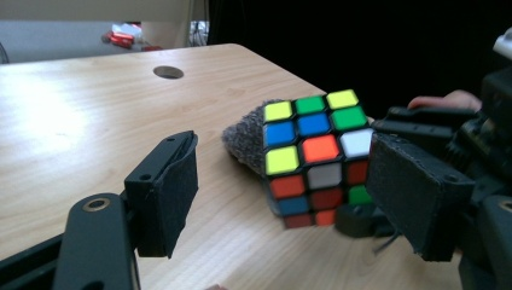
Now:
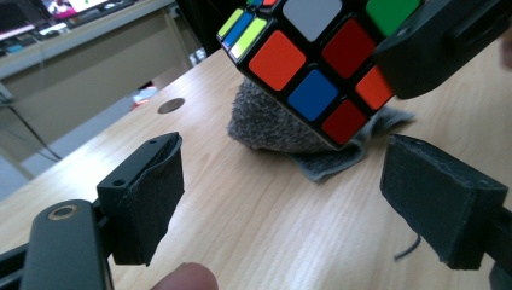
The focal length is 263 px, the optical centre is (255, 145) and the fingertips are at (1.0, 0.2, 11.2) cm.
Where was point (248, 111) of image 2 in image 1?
[253, 131]
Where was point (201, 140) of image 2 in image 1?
[187, 123]
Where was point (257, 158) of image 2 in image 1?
[233, 168]
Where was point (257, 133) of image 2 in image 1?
[250, 152]
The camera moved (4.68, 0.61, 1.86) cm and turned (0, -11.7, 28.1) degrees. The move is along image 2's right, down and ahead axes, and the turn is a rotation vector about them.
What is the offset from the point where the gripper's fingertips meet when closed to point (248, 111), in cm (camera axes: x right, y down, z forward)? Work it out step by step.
Match in image 1: (253, 131)
Lens distortion: small
With the camera's turn undone = (253, 131) rotated by (0, 11.7, -28.1) degrees = (299, 120)
Parallax in x = 299 − 248 = 51 px
Pixels from centre = 299 − 255 = 44 px
Depth = (focal length × move right − pixels from centre × move ahead) ÷ parallax = (263 × 4.68 − 44 × 1.86) ÷ 51 = (1230.84 − 81.84) ÷ 51 = 1149 ÷ 51 = 22.5 cm
Right of the camera = (x − centre x) × depth ÷ focal length = (248 − 255) × 22.5 ÷ 263 = -0.6 cm
Down from the camera = (y − centre y) × depth ÷ focal length = (111 − 145) × 22.5 ÷ 263 = -2.9 cm
From the fingertips = (right, down, depth) − fingertips = (-0.6, -2.9, 22.5) − (1.0, 0.2, 11.2) = (-1.6, -3.1, 11.3) cm
Between the fingers? no
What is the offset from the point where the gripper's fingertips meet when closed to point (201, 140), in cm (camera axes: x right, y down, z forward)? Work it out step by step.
Match in image 1: (187, 123)
Lens distortion: small
With the camera's turn undone = (187, 123) rotated by (0, 11.7, -28.1) degrees = (238, 145)
Parallax in x = 238 − 201 = 37 px
Pixels from centre = 238 − 255 = -17 px
Depth = (focal length × move right − pixels from centre × move ahead) ÷ parallax = (263 × 4.68 − (-17) × 1.86) ÷ 37 = (1230.84 − (-31.62)) ÷ 37 = 1262.46 ÷ 37 = 34.1 cm
Right of the camera = (x − centre x) × depth ÷ focal length = (201 − 255) × 34.1 ÷ 263 = -7.0 cm
Down from the camera = (y − centre y) × depth ÷ focal length = (140 − 145) × 34.1 ÷ 263 = -0.6 cm
From the fingertips = (right, down, depth) − fingertips = (-7.0, -0.6, 34.1) − (1.0, 0.2, 11.2) = (-8.0, -0.8, 22.9) cm
Between the fingers? no
